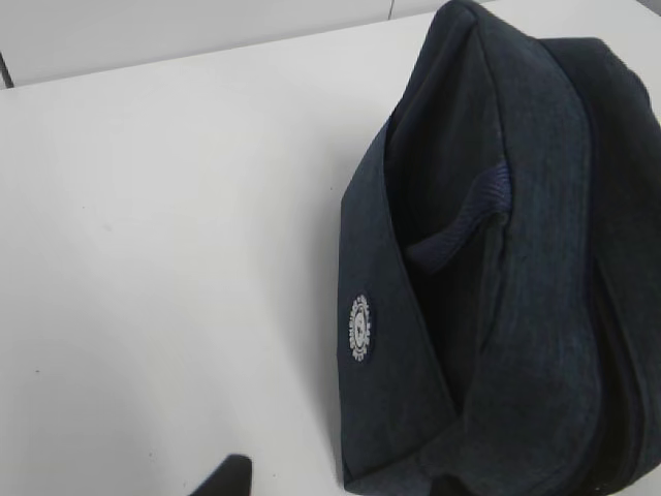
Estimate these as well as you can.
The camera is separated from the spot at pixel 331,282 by 380 mm.
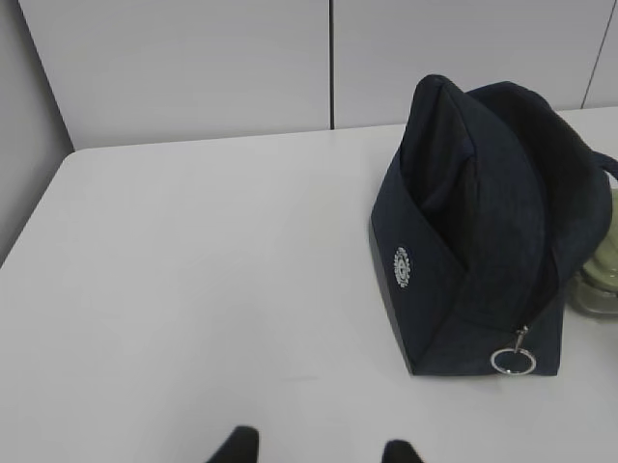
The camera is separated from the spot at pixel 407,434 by 361 mm.
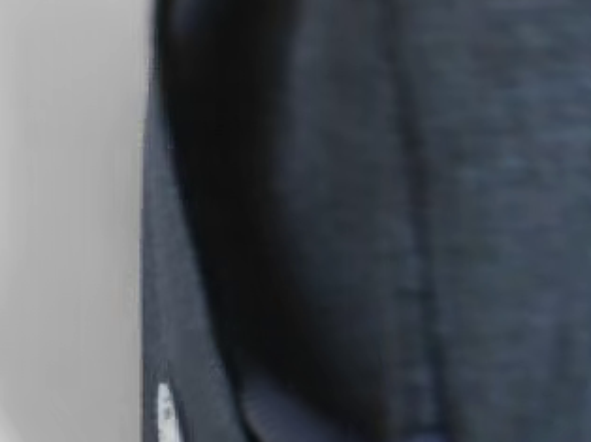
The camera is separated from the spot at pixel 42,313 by 307 mm.
